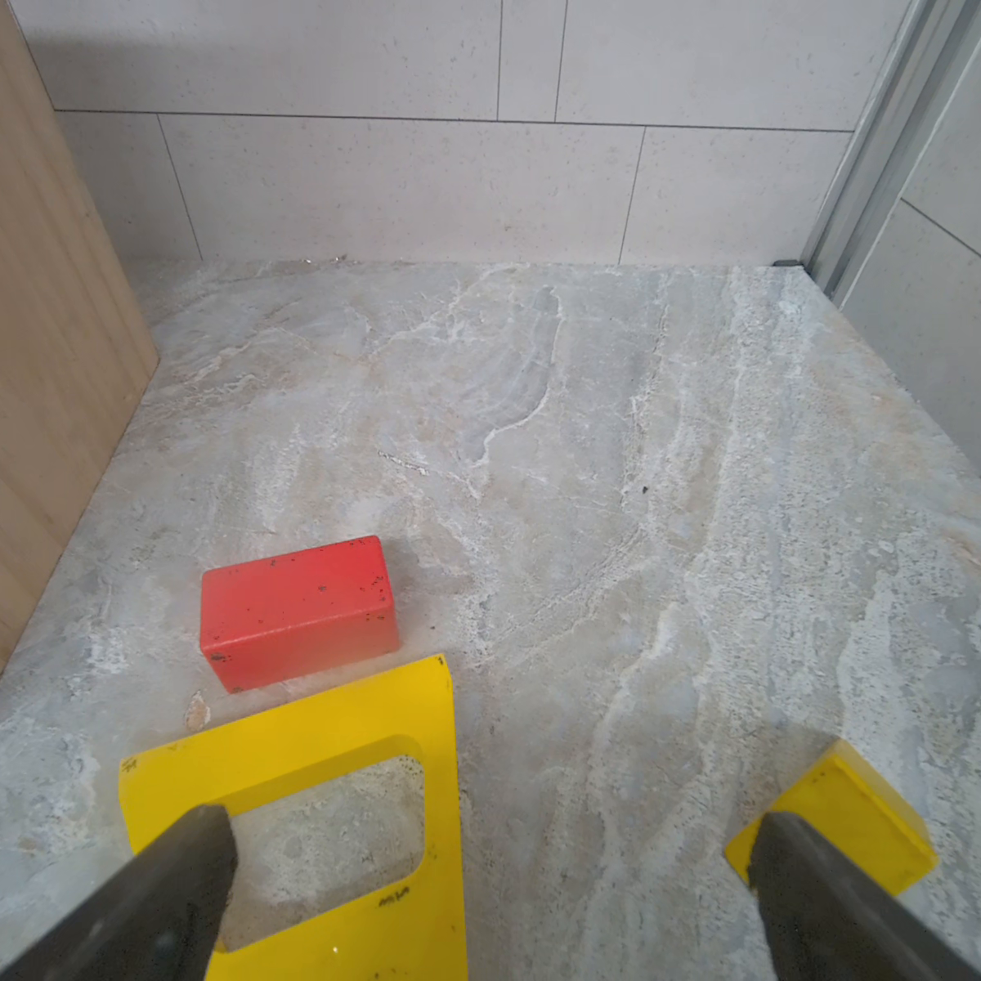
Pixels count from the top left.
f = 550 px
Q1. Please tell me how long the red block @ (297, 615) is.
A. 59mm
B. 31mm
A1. A.

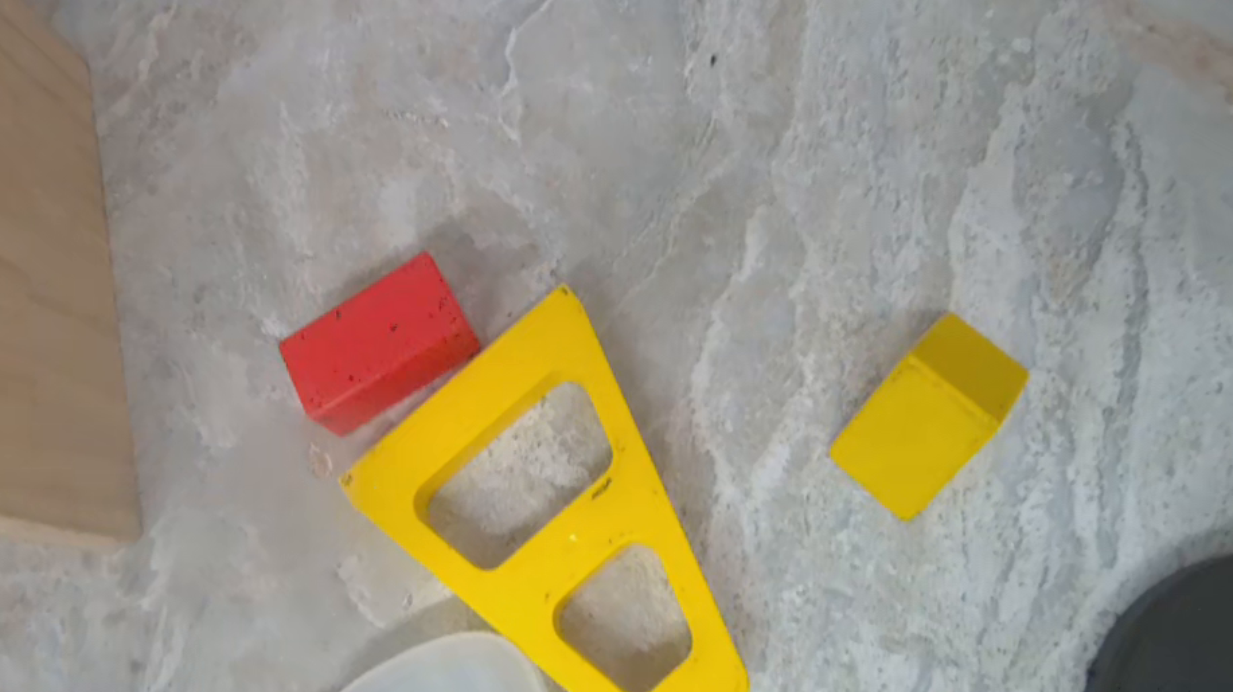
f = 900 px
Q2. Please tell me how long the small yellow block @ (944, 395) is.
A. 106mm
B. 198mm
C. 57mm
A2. C.

